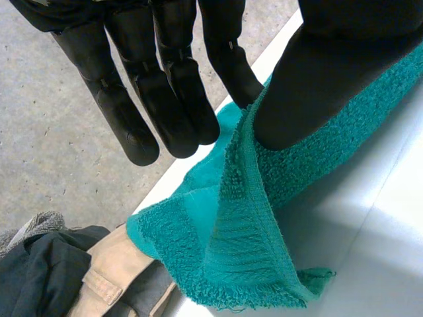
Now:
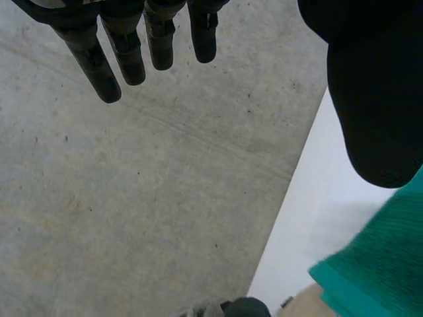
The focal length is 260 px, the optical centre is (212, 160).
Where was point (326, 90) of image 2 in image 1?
hidden
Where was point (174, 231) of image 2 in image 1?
[57, 167]
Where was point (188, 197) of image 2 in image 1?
[80, 140]
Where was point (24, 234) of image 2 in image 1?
out of view
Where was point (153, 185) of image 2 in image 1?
[47, 118]
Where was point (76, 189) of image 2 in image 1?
out of view
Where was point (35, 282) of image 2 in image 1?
out of view
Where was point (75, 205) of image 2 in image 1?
out of view
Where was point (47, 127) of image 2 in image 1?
out of view
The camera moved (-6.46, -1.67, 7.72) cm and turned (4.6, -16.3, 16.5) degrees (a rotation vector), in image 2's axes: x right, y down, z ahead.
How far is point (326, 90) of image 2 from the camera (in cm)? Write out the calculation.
Match in image 1: hidden, so can't triangulate
Depth by eye: about 63.3 cm
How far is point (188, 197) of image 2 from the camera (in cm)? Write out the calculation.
Match in image 1: (80, 140)
Lens distortion: small
Without the rotation = (80, 140) rotated by (-4.6, 16.3, -16.5) degrees = (165, 186)
Disparity in x = 165 - 188 = -23 px
Pixels from centre = 165 - 212 = -47 px
Depth = (focal length * move right - pixels from centre * move ahead) / disparity = (260 * (-6.46) - (-47) * 7.72) / (-23) = (-1679.6 - (-362.84)) / (-23) = -1316.76 / (-23) = 57.3 cm
